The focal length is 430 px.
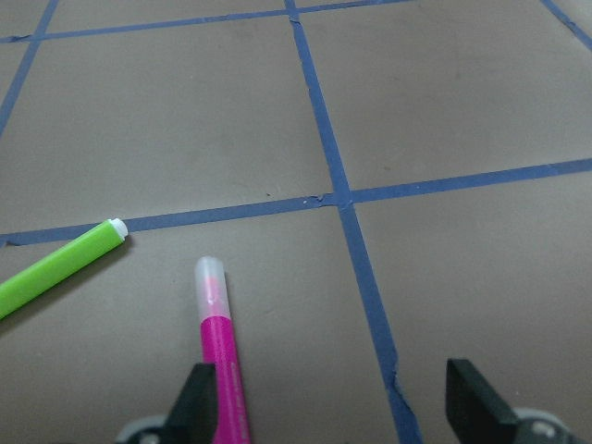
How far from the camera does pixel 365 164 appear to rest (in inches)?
11.22

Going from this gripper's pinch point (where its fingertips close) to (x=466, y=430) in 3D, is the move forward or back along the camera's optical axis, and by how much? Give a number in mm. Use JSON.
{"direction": "back", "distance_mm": 30}

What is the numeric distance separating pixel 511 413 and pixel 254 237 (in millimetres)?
167

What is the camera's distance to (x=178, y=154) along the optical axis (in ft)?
0.971

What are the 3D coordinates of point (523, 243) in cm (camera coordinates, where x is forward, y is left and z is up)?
(24.3, -12.7, -1.2)

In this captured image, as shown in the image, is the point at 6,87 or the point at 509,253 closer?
the point at 509,253

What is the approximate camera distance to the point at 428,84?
0.335 metres

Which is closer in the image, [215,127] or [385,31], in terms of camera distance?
[215,127]

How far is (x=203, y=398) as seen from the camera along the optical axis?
0.128 metres

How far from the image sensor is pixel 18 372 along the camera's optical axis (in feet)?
0.682

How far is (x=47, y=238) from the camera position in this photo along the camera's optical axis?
0.841 feet

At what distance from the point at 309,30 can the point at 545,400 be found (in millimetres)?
337

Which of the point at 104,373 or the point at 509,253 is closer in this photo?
the point at 104,373

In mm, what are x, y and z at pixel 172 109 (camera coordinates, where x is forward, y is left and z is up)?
(327, 95, 85)

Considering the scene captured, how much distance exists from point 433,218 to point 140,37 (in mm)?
311

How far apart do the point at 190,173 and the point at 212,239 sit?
0.057 metres

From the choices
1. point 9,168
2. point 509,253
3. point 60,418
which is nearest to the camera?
point 60,418

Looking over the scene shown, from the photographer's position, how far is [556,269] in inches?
9.14

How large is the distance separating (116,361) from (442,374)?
0.514 feet

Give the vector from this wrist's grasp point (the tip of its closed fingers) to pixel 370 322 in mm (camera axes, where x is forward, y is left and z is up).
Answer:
(58, -25, 7)

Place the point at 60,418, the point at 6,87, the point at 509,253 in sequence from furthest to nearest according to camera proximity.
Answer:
1. the point at 6,87
2. the point at 509,253
3. the point at 60,418

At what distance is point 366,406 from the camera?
0.193 m

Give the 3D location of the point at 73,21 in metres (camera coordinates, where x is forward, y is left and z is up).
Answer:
(0.415, 0.218, 0.194)

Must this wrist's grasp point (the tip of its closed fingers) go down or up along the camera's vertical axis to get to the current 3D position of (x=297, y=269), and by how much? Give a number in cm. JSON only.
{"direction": "up", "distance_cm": 3.1}

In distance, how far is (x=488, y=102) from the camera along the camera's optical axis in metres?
0.320

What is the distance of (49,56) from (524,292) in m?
0.414

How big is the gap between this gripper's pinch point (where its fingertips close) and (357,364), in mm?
49
